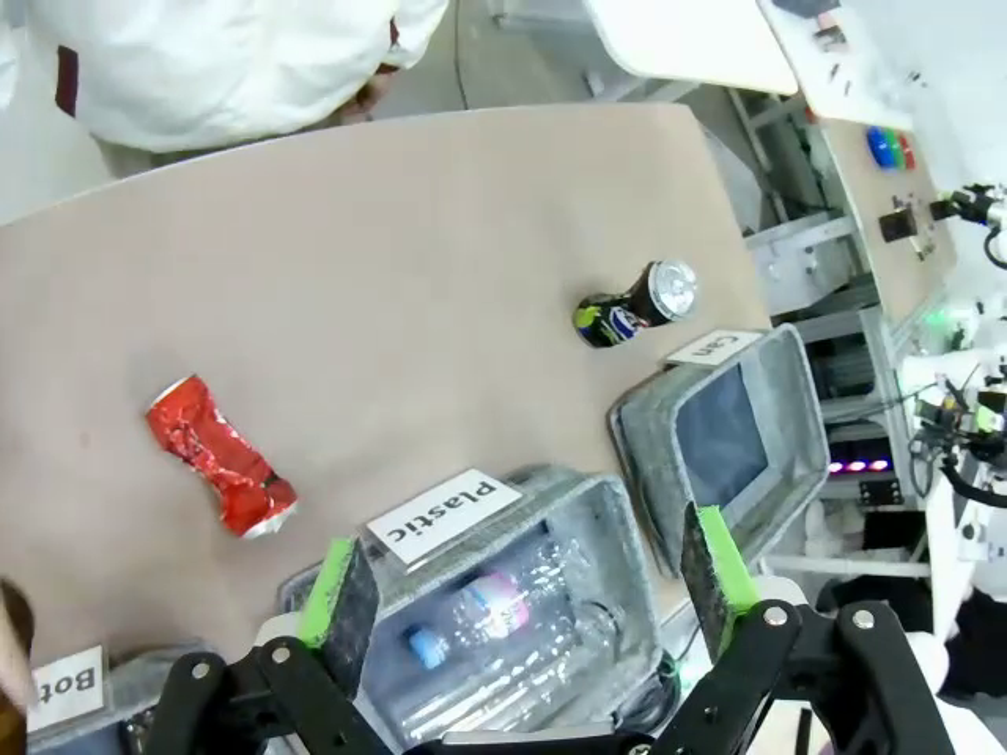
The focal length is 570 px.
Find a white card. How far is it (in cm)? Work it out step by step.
Pixel: (452, 507)
Opposite edges: (386, 545), (496, 479)
Size in pixels = √((496 - 386)² + (545 - 479)²) = 128 px
True size ≈ 9.1 cm
Depth = focal length × true size / size in pixels = 570 × 9.1 / 128 = 40.5 cm
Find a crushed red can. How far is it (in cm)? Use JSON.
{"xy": [186, 423], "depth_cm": 32.0}
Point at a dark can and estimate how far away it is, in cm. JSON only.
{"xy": [663, 294], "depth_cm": 39.1}
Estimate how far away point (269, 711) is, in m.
0.09
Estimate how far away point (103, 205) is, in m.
0.30
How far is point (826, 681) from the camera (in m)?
0.09
